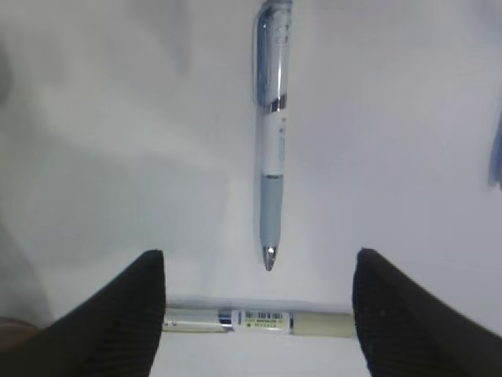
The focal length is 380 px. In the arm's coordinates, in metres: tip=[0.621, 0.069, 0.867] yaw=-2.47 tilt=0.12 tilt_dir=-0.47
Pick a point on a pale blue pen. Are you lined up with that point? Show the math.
Pale blue pen: at (274, 17)
Spot straight below the gripper: (264, 194)
Gap right in the picture ≈ 0.003 m
Gap up in the picture ≈ 0.086 m
Picture right, in the arm's axes = (cos(yaw), sin(yaw)) = (cos(-2.47), sin(-2.47)) = (-0.783, -0.622)
Picture up, in the arm's axes = (-sin(yaw), cos(yaw)) = (0.622, -0.783)
Move = gap right * picture right + gap up * picture up = 0.003 * (-0.783, -0.622) + 0.086 * (0.622, -0.783) = (0.051, -0.069) m
Target = tip + move = (0.621, 0.069) + (0.051, -0.069) = (0.672, 0.000) m
Length of the move = sqrt(0.051^2 + (-0.069)^2) = 0.086 m
Lined up (within 0.02 m)? 0.086 >= 0.02, so no
